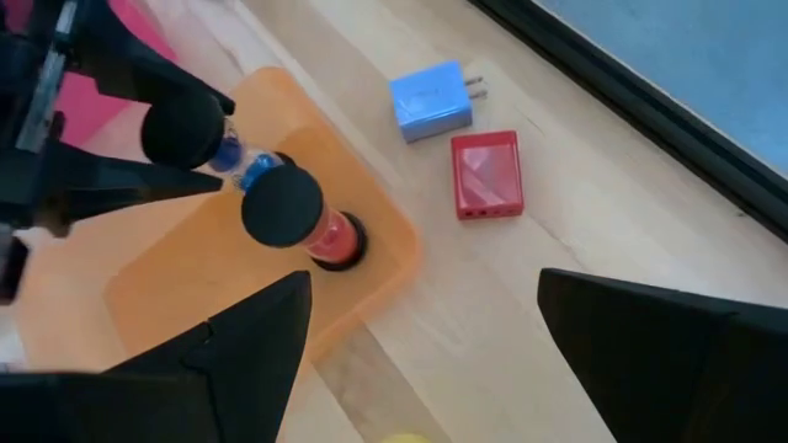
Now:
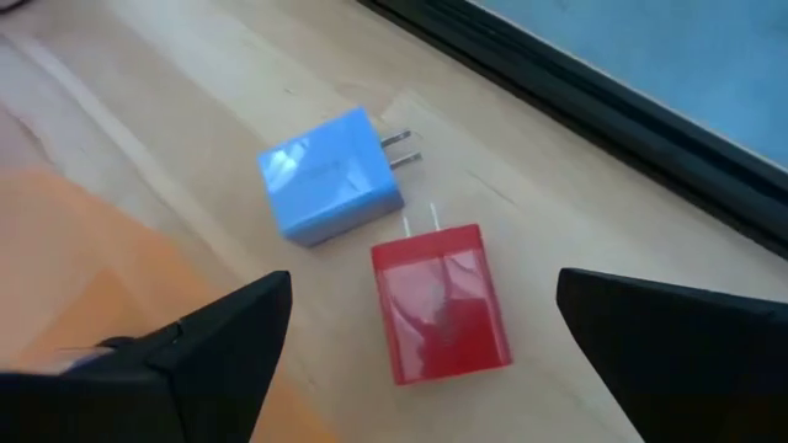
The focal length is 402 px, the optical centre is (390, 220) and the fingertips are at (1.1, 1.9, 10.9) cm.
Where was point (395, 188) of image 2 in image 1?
[470, 110]
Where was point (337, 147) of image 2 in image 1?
[437, 81]
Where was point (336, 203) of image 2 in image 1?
[433, 113]
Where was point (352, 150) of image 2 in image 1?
[446, 84]
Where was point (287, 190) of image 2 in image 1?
[404, 102]
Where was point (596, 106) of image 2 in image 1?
[598, 71]
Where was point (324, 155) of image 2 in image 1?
[428, 85]
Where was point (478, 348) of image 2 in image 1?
[506, 189]
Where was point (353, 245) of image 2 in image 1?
[437, 144]
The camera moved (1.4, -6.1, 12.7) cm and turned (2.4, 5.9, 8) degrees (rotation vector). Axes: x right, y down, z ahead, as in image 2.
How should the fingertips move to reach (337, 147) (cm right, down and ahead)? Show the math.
Match in image 1: (437, 81)
Lens distortion: small
Without the rotation = (437, 81) rotated by (-2.4, -5.9, -8) degrees = (377, 98)
Disparity in y = 98 − 147 = -49 px
Pixels from centre = 98 − 220 = -122 px
Depth = (focal length × move down − pixels from centre × move ahead) ÷ disparity = (402 × (-6.1) − (-122) × 12.7) ÷ (-49) = (-2452.2 − (-1549.4)) ÷ (-49) = -902.8 ÷ (-49) = 18.4 cm
Right of the camera = (x − centre x) × depth ÷ focal length = (337 − 390) × 18.4 ÷ 402 = -2.4 cm
Down from the camera = (y − centre y) × depth ÷ focal length = (147 − 220) × 18.4 ÷ 402 = -3.3 cm
From the fingertips = (right, down, depth) − fingertips = (-2.4, -3.3, 18.4) − (1.1, 1.9, 10.9) = (-3.5, -5.2, 7.5) cm
Would closing now pinch that exact spot? no
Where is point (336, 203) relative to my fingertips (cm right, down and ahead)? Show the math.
Match in image 1: (433, 113)
Lens distortion: small
Without the rotation = (433, 113) rotated by (-2.4, -5.9, -8) degrees = (377, 129)
Disparity in y = 129 − 203 = -74 px
Pixels from centre = 129 − 220 = -91 px
Depth = (focal length × move down − pixels from centre × move ahead) ÷ disparity = (402 × (-6.1) − (-91) × 12.7) ÷ (-74) = (-2452.2 − (-1155.7)) ÷ (-74) = -1296.5 ÷ (-74) = 17.5 cm
Right of the camera = (x − centre x) × depth ÷ focal length = (336 − 390) × 17.5 ÷ 402 = -2.4 cm
Down from the camera = (y − centre y) × depth ÷ focal length = (203 − 220) × 17.5 ÷ 402 = -0.7 cm
From the fingertips = (right, down, depth) − fingertips = (-2.4, -0.7, 17.5) − (1.1, 1.9, 10.9) = (-3.5, -2.6, 6.6) cm
Would closing now pinch that exact spot? no
